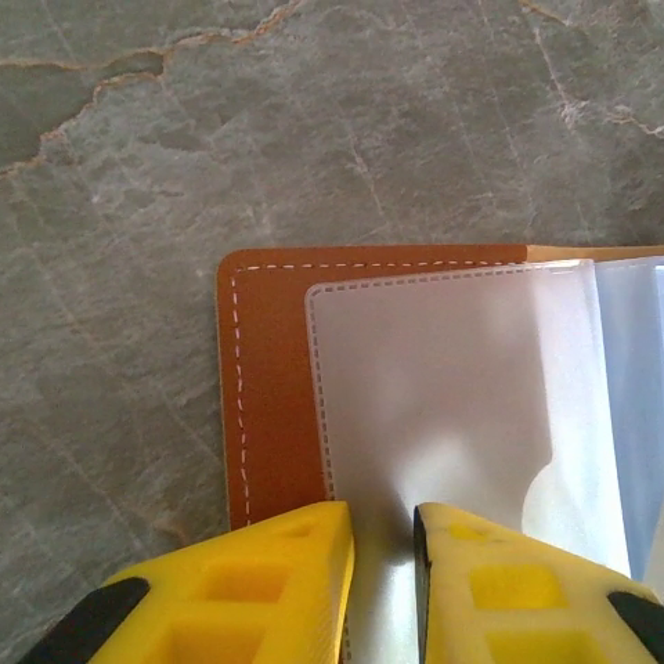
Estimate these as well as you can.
Up or down in image to aim the gripper at the brown leather wallet: Up.
left or right from the jaws to the brown leather wallet: Left.
gripper approach offset of the brown leather wallet: 0.010 m.
